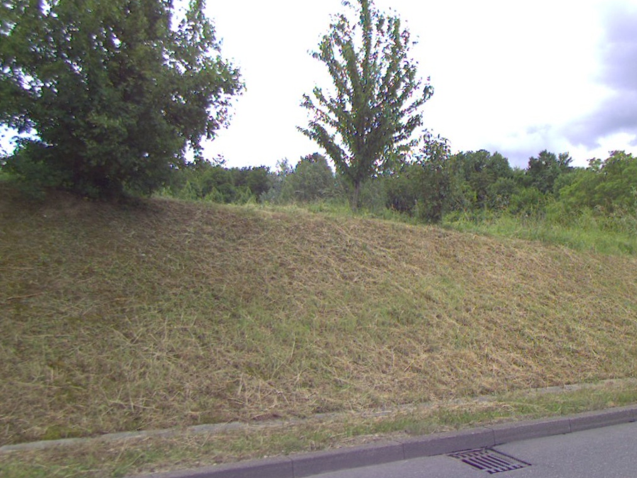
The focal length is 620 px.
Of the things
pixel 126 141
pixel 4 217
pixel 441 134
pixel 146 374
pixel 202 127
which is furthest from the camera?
pixel 441 134

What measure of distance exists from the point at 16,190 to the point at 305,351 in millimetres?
4514

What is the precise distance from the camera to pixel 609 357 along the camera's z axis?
352 inches

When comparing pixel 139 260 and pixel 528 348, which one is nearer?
pixel 139 260

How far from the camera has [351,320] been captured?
7.95m

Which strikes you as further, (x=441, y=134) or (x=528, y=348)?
(x=441, y=134)

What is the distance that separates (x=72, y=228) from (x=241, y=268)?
220cm

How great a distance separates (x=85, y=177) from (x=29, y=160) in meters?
0.86

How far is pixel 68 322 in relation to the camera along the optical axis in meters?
6.50

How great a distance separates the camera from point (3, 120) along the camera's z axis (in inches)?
325

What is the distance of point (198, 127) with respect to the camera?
10128 mm

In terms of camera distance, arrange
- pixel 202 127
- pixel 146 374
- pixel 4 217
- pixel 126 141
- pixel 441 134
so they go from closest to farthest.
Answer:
pixel 146 374, pixel 4 217, pixel 126 141, pixel 202 127, pixel 441 134

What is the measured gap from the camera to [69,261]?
745 cm

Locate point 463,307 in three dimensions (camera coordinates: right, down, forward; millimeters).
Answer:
(2177, 991, 9171)

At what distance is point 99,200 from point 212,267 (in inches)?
77.1

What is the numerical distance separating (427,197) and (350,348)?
632cm

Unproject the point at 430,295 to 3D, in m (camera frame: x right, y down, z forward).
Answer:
(1.70, 0.83, 9.24)

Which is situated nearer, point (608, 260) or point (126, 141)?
point (126, 141)

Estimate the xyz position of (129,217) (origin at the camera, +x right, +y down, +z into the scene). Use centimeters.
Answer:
(-262, -28, 877)

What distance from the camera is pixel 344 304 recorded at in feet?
27.5

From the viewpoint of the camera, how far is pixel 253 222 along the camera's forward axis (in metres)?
9.68

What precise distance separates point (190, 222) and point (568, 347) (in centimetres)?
584

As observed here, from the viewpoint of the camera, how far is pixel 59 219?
27.1ft
